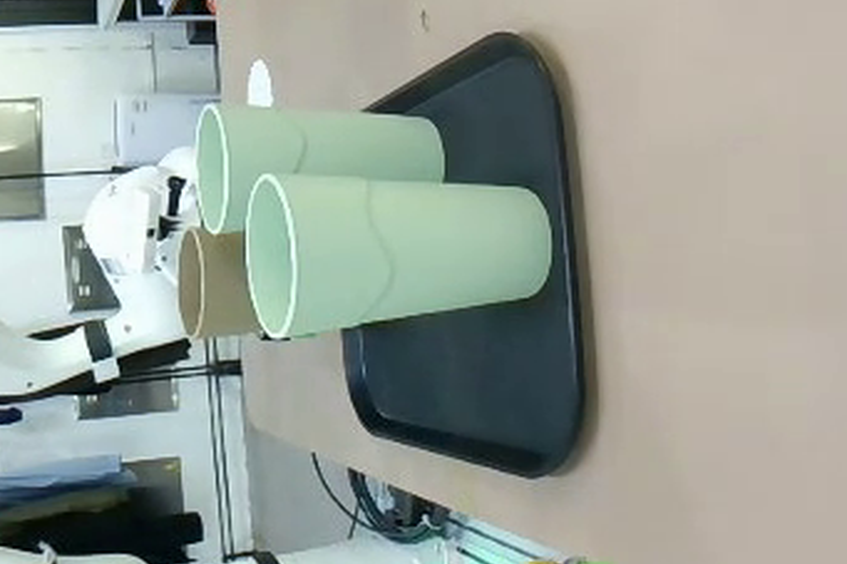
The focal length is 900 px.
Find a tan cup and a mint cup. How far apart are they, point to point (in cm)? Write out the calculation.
Tan cup: at (217, 299), depth ≈ 66.5 cm
Mint cup: at (244, 140), depth ≈ 54.8 cm
Difference across the image ≈ 9.8 cm
Depth difference = 66.5 - 54.8 = 11.7 cm
Total distance = sqrt(difference across the image^2 + depth difference^2) = sqrt(9.8^2 + 11.7^2) = 15.3 cm
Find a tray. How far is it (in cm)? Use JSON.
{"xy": [475, 386], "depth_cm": 59.4}
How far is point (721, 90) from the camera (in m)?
0.359
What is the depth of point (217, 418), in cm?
435.1
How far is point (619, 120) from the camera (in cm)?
42.7
